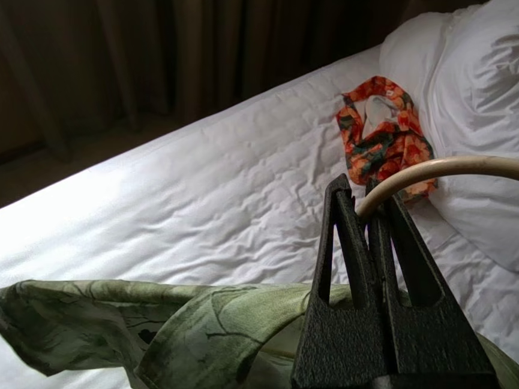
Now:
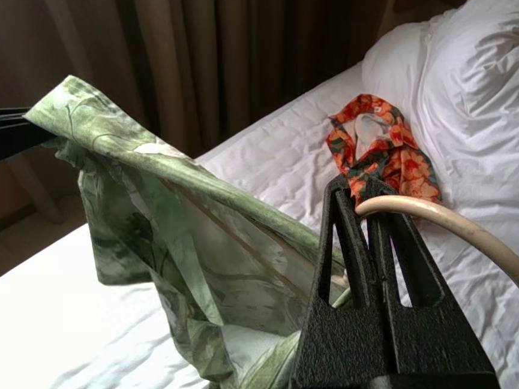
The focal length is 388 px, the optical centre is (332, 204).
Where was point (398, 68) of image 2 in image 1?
[415, 55]
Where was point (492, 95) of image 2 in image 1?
[500, 94]
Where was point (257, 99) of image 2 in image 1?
[274, 67]
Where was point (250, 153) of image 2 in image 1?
[262, 118]
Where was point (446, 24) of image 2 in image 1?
[468, 18]
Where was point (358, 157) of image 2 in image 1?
[364, 136]
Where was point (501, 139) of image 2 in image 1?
[501, 138]
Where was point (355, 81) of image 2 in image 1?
[372, 62]
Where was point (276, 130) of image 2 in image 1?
[289, 99]
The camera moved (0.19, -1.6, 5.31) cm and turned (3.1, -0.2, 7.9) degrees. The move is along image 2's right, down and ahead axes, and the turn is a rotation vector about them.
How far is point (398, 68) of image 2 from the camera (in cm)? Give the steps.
In image 1: (415, 55)
Lens distortion: small
Without the rotation = (415, 55) rotated by (-3.1, 0.2, -7.9) degrees = (395, 69)
Shift in x = 395 − 398 = -3 px, too small to triangulate
Depth by eye ≈ 117.5 cm
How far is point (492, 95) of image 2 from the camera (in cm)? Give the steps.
In image 1: (500, 94)
Lens distortion: small
Without the rotation = (500, 94) rotated by (-3.1, 0.2, -7.9) degrees = (484, 94)
Shift in x = 484 − 492 = -8 px, too small to triangulate
Depth by eye ≈ 90.9 cm
